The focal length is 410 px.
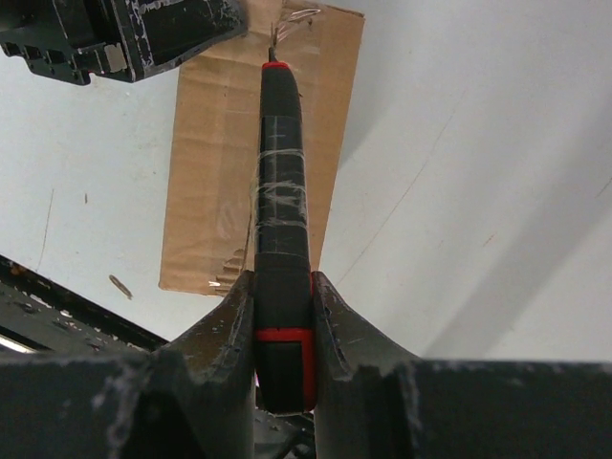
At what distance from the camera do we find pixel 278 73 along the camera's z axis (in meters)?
0.156

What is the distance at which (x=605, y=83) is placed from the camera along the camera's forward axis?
1.364ft

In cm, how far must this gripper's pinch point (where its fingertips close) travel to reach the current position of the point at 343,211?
25.0

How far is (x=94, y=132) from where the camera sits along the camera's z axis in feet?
1.049

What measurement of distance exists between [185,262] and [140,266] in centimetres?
13.8

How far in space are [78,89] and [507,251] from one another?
1.438ft

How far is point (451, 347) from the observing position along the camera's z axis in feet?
1.569

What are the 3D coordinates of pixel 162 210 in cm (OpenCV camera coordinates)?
(-12.5, -1.6, 35.2)

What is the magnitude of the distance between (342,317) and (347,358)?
0.077ft

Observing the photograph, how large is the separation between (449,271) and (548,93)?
19.7 centimetres

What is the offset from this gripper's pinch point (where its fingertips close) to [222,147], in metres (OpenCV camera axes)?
(-0.038, -0.063, 0.075)

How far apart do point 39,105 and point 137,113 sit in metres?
0.072

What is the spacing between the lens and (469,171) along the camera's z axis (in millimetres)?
411

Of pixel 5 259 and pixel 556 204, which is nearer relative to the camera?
pixel 5 259

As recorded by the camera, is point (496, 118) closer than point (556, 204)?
Yes

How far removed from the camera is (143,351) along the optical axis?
15.21 inches

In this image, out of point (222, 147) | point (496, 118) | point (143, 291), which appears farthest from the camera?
point (496, 118)

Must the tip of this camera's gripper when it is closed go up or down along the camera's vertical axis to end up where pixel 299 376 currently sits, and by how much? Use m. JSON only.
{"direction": "down", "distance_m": 0.020}

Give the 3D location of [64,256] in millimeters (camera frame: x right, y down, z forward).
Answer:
(-209, 24, 344)

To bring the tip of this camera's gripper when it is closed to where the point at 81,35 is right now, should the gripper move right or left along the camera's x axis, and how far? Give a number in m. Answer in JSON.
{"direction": "left", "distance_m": 0.073}

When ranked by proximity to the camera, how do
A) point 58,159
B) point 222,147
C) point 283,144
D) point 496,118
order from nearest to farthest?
point 283,144, point 222,147, point 58,159, point 496,118

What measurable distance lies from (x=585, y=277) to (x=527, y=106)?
0.743 feet

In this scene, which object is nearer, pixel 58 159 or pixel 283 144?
pixel 283 144

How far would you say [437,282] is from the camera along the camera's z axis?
444mm

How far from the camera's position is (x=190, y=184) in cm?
22.9

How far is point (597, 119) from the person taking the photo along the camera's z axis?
426 millimetres

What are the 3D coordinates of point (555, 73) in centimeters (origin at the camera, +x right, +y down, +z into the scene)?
(23.6, -14.9, 39.9)
